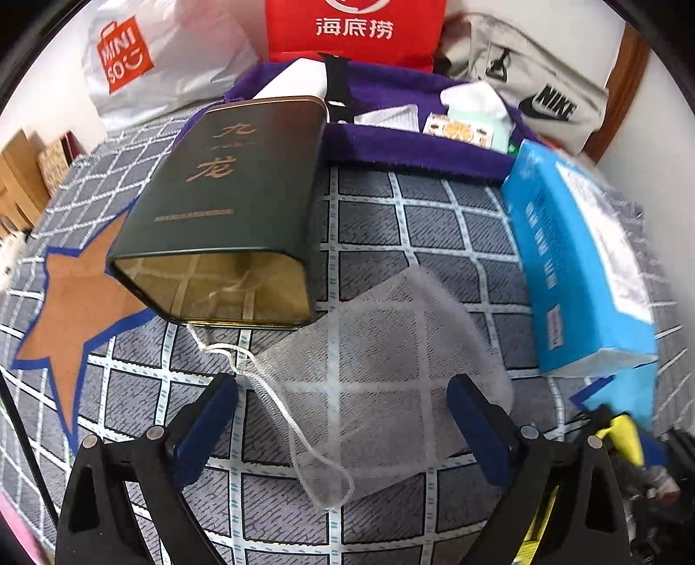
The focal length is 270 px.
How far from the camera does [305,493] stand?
9.1cm

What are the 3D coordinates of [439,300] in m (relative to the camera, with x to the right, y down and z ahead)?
(0.051, -0.001, 0.135)

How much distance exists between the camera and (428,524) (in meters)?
0.086

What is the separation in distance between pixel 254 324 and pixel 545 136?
19.72 inches

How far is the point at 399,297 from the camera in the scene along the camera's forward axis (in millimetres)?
134

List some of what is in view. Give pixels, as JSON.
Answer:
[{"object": "blue tissue pack", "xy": [577, 260]}, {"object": "white mesh drawstring bag", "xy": [382, 370]}]

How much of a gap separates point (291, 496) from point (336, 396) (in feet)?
0.164

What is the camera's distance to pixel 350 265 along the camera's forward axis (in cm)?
14.2

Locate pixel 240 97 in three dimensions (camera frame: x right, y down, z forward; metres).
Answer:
(-0.099, -0.198, 0.187)

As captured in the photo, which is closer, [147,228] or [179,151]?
[147,228]

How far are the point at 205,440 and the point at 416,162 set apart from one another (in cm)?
19.8

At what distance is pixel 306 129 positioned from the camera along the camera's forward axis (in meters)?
0.101

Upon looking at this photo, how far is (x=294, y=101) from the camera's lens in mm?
116

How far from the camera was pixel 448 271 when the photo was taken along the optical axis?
0.471ft

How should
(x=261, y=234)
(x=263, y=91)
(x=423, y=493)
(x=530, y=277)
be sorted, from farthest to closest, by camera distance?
(x=263, y=91) → (x=530, y=277) → (x=423, y=493) → (x=261, y=234)

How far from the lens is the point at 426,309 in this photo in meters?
0.132

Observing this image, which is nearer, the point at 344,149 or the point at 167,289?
the point at 167,289

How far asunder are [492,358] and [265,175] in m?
0.134
